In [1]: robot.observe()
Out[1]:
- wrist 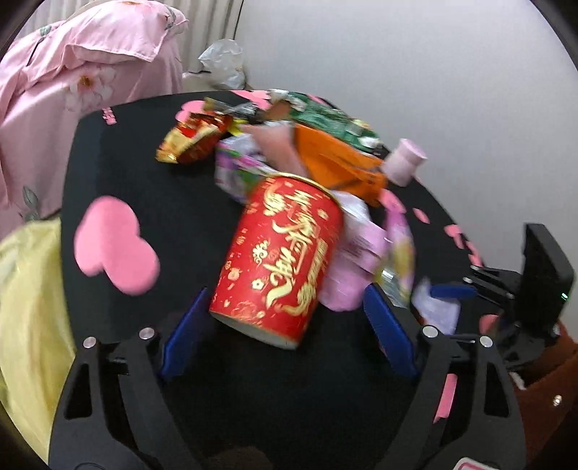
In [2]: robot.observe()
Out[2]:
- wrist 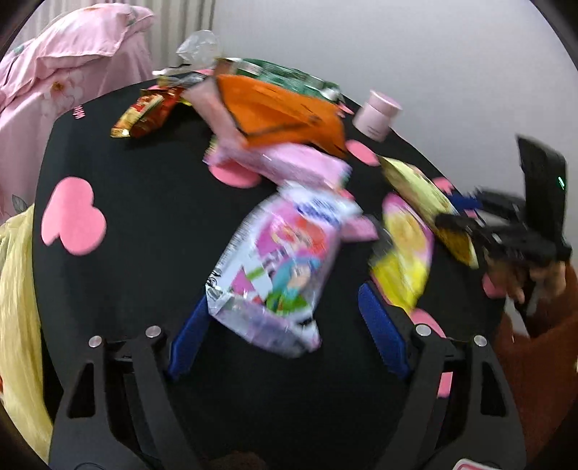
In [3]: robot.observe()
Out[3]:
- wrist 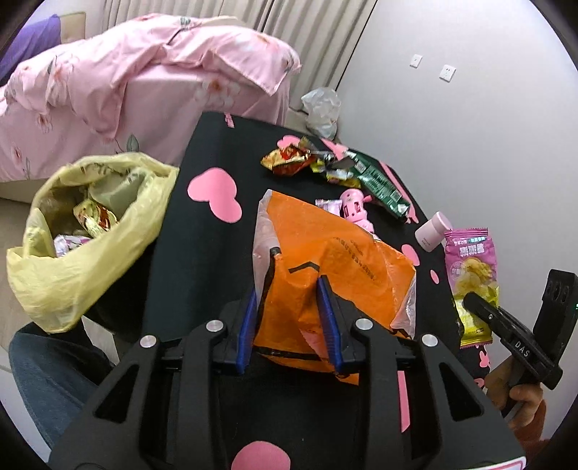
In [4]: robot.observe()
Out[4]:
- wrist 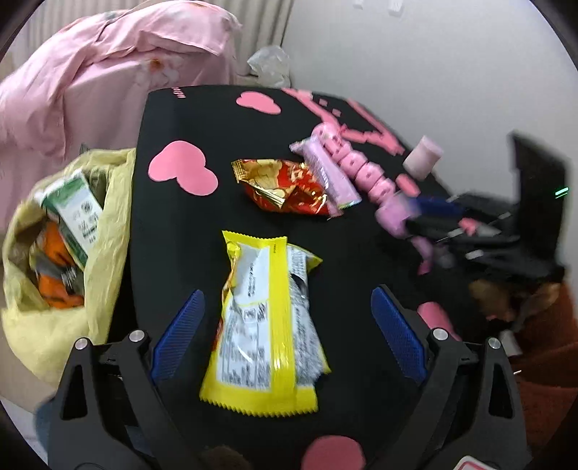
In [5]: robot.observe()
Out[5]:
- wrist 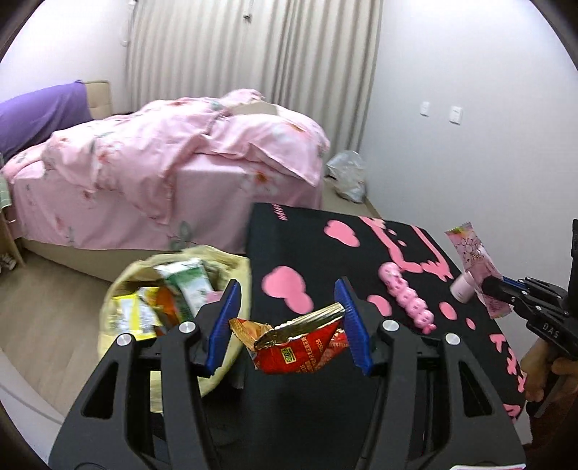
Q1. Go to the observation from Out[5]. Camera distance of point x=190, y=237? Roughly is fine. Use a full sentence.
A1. From the look of it, point x=190, y=237 is 60 cm from the camera.

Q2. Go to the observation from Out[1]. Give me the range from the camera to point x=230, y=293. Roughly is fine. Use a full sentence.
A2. Looking through the camera, point x=230, y=293 is about 10 cm away.

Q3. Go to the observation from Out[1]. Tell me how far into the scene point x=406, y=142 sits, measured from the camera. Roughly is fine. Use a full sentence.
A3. Point x=406, y=142 lies at roughly 29 cm from the camera.

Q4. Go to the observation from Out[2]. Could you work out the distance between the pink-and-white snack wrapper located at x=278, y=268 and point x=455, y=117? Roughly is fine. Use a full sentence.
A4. Between the pink-and-white snack wrapper located at x=278, y=268 and point x=455, y=117, the distance is 73 cm.

